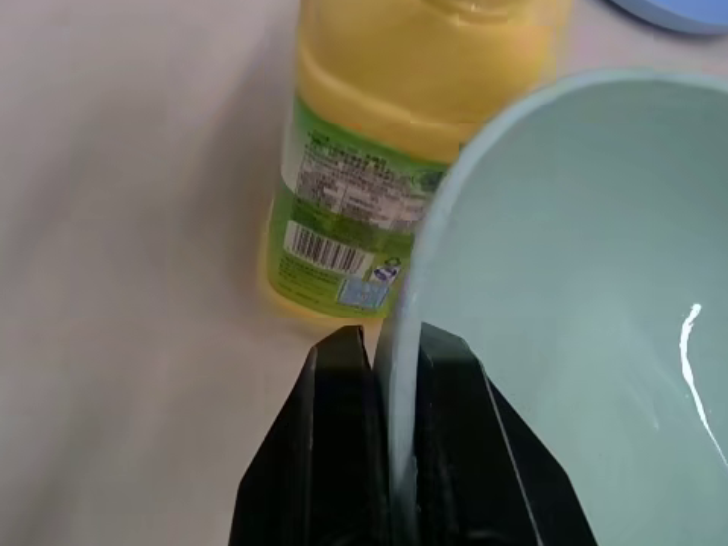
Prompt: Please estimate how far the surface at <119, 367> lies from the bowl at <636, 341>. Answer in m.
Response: Looks like 0.158 metres.

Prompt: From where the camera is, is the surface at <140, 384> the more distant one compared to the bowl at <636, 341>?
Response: Yes

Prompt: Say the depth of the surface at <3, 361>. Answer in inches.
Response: Roughly 7.6 inches.

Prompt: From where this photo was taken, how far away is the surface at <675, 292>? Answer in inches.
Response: About 5.4 inches.

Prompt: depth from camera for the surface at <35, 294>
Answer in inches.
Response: Approximately 8.0 inches.

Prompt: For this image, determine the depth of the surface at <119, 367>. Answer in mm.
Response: 199 millimetres from the camera.

